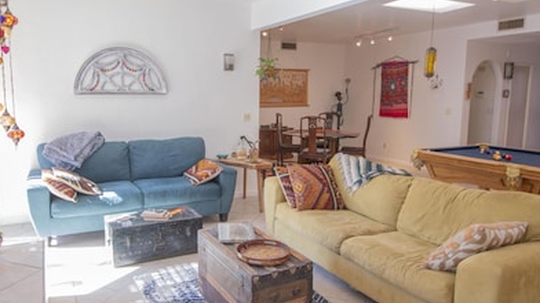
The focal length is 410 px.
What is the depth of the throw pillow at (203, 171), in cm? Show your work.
Edge pixels: (190, 183), (218, 162)
Real size ~ 36.5 cm
Size in the image = sqrt((218 - 190)**2 + (183 - 162)**2) = 35 px
Depth = focal length * real size / size in the image = 410 * 36.5 / 35 = 427.6 cm
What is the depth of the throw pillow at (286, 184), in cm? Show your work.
Edge pixels: (277, 166), (296, 208)
Real size ~ 38.5 cm
Size in the image = sqrt((296 - 277)**2 + (208 - 166)**2) = 46 px
Depth = focal length * real size / size in the image = 410 * 38.5 / 46 = 343.2 cm
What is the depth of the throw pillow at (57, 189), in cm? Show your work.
Edge pixels: (42, 178), (77, 199)
Real size ~ 35.1 cm
Size in the image = sqrt((77 - 42)**2 + (199 - 178)**2) = 41 px
Depth = focal length * real size / size in the image = 410 * 35.1 / 41 = 351.0 cm
